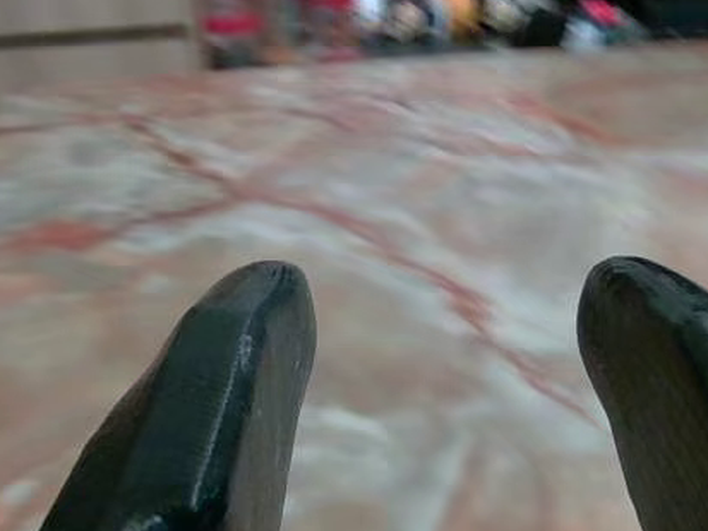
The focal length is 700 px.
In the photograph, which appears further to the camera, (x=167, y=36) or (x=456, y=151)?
(x=167, y=36)

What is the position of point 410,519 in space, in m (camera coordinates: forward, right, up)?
(0.253, 0.020, -0.091)

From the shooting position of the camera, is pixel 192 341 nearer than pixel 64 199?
Yes

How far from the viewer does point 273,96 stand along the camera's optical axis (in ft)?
2.368

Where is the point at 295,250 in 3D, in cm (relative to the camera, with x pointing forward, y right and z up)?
(42.3, -3.5, 0.9)

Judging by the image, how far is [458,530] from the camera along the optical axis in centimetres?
24.8

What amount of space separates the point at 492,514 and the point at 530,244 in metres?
0.205

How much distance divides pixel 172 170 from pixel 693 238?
0.369 metres

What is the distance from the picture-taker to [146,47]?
1.012 m

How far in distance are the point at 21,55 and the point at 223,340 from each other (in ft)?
3.464

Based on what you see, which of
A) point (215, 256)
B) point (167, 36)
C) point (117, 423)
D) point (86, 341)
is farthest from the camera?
point (167, 36)

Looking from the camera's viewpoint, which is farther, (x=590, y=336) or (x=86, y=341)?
(x=86, y=341)

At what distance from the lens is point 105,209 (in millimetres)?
479

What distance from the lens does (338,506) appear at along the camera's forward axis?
0.258 metres

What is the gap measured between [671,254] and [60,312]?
1.126 feet

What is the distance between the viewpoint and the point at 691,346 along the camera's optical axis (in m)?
0.071

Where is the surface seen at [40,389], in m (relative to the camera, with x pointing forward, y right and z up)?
(0.322, -0.139, -0.055)

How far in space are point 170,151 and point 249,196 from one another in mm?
117

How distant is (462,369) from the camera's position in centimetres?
32.3

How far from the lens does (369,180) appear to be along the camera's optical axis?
51.0 centimetres

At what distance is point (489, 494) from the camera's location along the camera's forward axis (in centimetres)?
26.1

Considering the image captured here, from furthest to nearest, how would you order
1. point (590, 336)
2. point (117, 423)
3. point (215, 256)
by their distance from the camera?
point (215, 256) → point (590, 336) → point (117, 423)

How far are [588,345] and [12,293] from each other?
361mm
